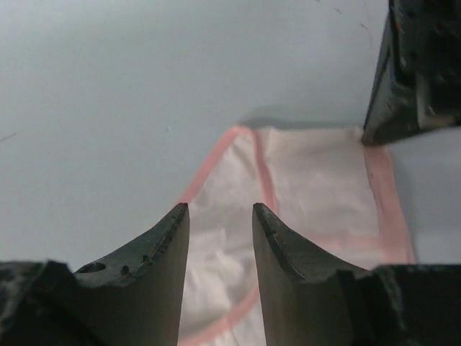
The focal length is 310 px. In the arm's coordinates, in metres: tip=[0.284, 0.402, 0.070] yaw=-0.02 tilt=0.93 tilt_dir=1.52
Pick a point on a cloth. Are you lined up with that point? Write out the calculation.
Cloth: pixel (321, 179)
Going straight down, the gripper lands at: (216, 204)
Error right in the picture: about 0.070 m
Error up in the picture: about 0.015 m
Picture right, in the arm's axes = (cos(yaw), sin(yaw)) = (cos(-0.02), sin(-0.02)) = (1.000, -0.020)
Picture up, in the arm's axes = (-sin(yaw), cos(yaw)) = (0.020, 1.000)
Move = error right * picture right + error up * picture up = 0.070 * (1.000, -0.020) + 0.015 * (0.020, 1.000) = (0.070, 0.014) m
Target = tip + move = (0.284, 0.402) + (0.070, 0.014) = (0.354, 0.416) m
Length of the move = sqrt(0.070^2 + 0.014^2) = 0.071 m
Lined up (within 0.02 m)? 0.071 >= 0.02, so no
